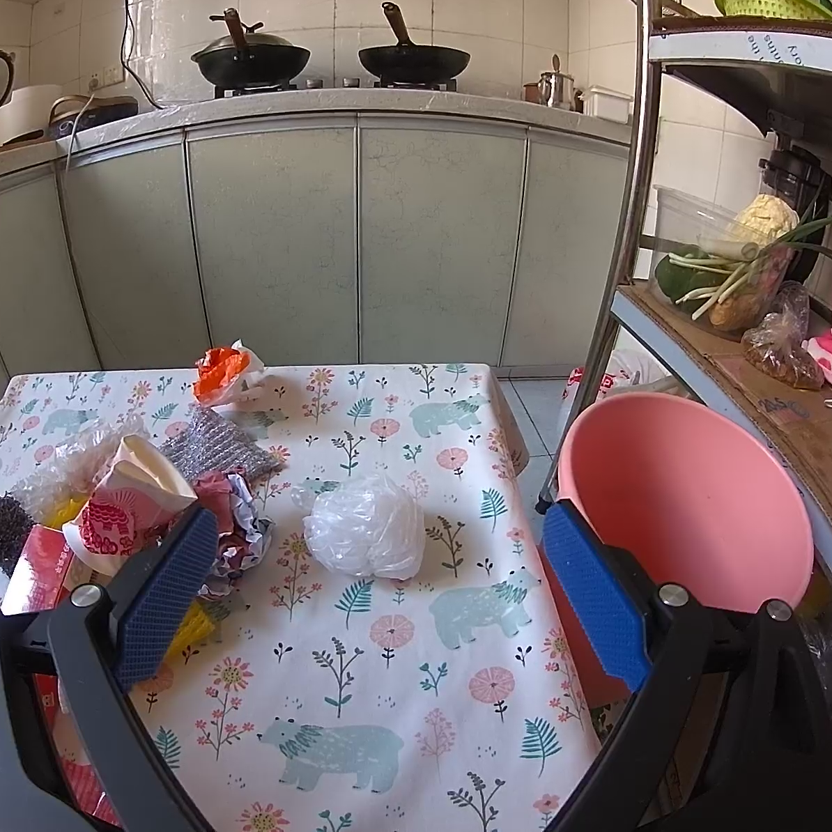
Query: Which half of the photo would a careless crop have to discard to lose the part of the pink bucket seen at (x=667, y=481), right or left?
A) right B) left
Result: A) right
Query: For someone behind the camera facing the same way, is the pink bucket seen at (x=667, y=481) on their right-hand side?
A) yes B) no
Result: A) yes
